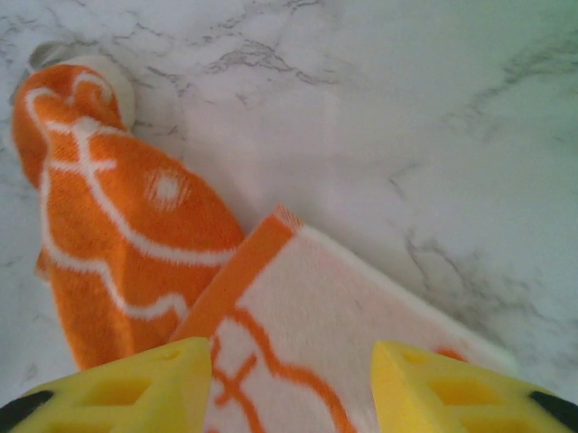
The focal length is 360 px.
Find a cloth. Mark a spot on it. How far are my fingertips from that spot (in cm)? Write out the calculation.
Where the fingertips would meet: at (291, 356), depth ≈ 9.3 cm
Cloth: at (100, 226), depth ≈ 16.5 cm
Ahead = object depth - fingertip depth = 16.5 - 9.3 = 7.2 cm
Right of the fingertips ≈ -8.8 cm
Down from the fingertips ≈ -3.3 cm
Straight-line distance = √(ahead² + right² + down²) = √(7.2² + (-8.8)² + (-3.3)²) = 11.8 cm
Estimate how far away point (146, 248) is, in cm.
16.1
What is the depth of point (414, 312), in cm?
14.6
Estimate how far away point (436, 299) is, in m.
0.155
